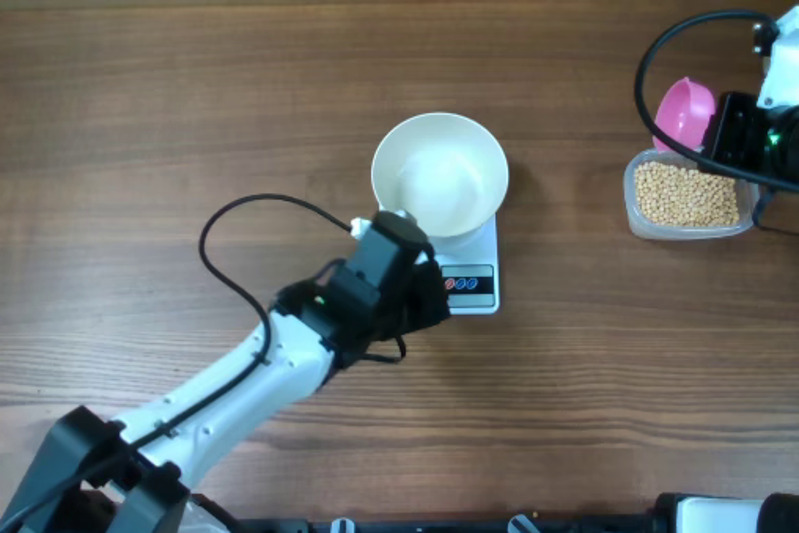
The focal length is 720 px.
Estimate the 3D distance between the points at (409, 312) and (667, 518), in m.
0.323
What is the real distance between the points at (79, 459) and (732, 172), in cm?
51.9
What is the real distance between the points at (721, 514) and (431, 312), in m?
0.320
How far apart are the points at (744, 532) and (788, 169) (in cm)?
27.7
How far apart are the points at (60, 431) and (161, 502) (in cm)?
7.5
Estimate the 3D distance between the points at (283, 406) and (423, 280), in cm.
23.9
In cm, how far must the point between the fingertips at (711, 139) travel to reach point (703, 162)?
10.4
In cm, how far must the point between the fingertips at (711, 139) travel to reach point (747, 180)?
10.5
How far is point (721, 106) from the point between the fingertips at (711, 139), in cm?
10.5
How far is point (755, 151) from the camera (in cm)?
56.0
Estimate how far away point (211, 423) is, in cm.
47.3
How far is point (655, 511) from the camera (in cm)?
71.0
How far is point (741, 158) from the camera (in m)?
0.578
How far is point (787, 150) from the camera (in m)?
0.533
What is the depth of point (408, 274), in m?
0.657
